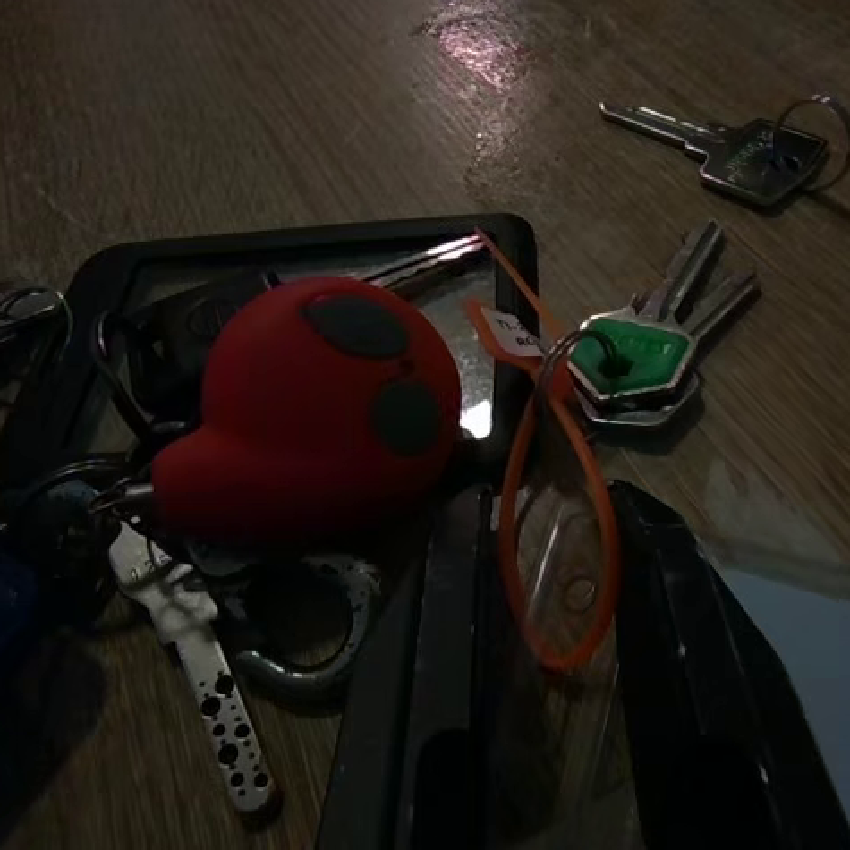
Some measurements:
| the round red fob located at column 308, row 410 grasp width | 0.039 m |
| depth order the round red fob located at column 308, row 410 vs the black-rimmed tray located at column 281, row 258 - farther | the black-rimmed tray |
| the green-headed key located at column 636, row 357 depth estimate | 0.133 m |
